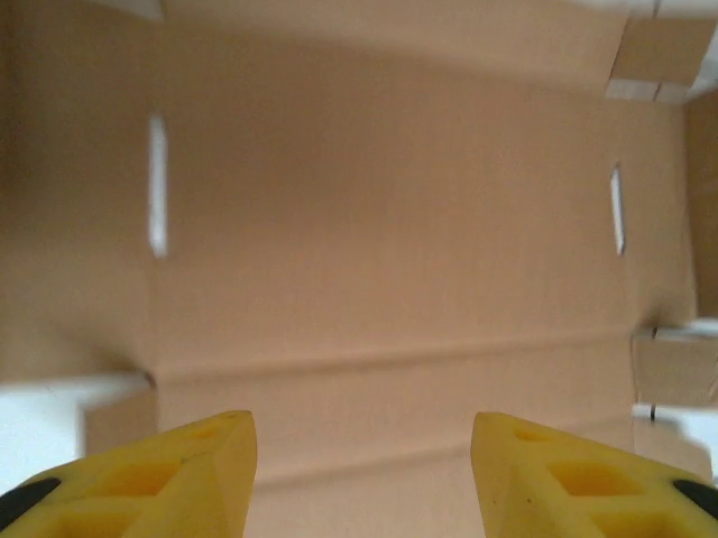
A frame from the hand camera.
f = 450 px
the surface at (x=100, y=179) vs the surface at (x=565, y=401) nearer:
surface at (x=100, y=179)
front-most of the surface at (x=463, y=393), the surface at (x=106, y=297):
surface at (x=106, y=297)
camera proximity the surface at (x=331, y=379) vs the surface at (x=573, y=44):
surface at (x=331, y=379)
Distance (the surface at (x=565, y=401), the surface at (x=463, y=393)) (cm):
7.2
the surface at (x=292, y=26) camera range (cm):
21.6
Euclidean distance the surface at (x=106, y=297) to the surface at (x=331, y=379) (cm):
10.4
